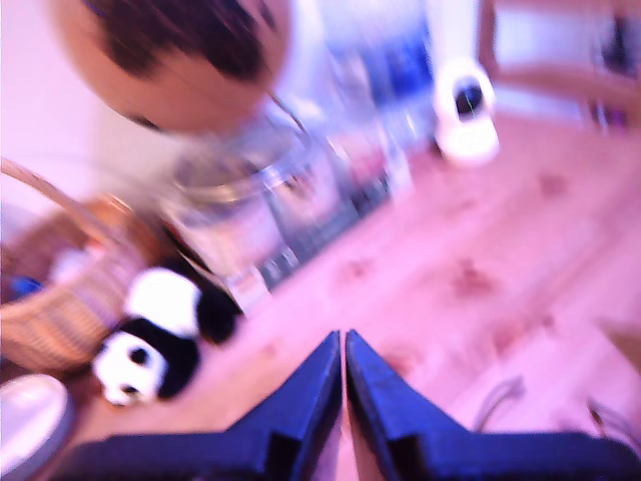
width of the panda toy at <145, 363>: 0.107 m
the wicker basket camera range: 0.482 m
